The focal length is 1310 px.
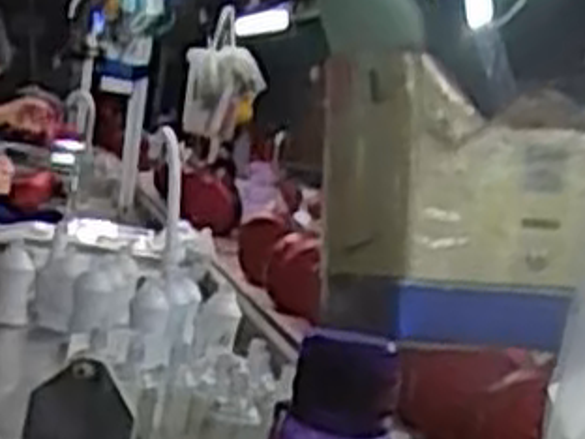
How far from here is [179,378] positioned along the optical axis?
4.141ft

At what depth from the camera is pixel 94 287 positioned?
1757mm

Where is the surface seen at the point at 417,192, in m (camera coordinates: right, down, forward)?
(0.058, -0.012, 0.616)

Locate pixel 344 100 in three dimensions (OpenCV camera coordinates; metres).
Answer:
(0.025, -0.059, 0.658)

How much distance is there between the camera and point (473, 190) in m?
0.629

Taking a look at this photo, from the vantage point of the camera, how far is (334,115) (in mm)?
666

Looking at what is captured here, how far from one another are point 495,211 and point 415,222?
0.043m

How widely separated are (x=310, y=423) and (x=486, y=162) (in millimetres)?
263

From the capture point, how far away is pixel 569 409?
57.2 cm

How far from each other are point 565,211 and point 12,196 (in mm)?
2165

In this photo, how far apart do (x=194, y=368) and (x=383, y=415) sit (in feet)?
1.574

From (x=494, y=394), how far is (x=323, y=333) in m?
0.501

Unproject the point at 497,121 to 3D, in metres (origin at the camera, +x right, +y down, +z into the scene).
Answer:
(0.095, -0.045, 0.618)

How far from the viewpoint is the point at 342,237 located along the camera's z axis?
0.685 metres

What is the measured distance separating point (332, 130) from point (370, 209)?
0.045 meters

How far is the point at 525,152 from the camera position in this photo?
628 millimetres

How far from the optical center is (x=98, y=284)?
1.771 m

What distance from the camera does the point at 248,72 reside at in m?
2.423
